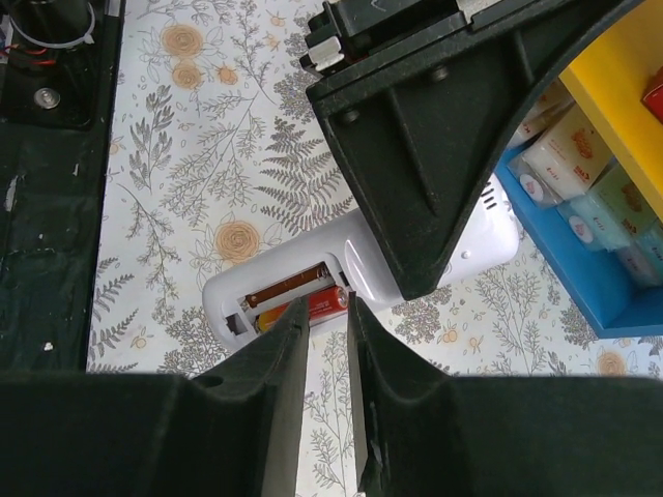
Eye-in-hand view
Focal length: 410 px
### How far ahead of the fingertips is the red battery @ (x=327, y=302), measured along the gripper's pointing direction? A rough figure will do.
1 cm.

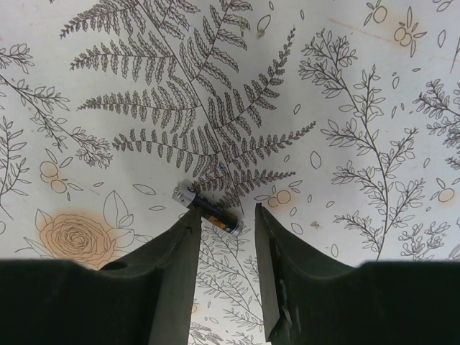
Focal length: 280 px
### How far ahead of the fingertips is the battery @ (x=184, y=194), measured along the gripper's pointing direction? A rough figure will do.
1 cm.

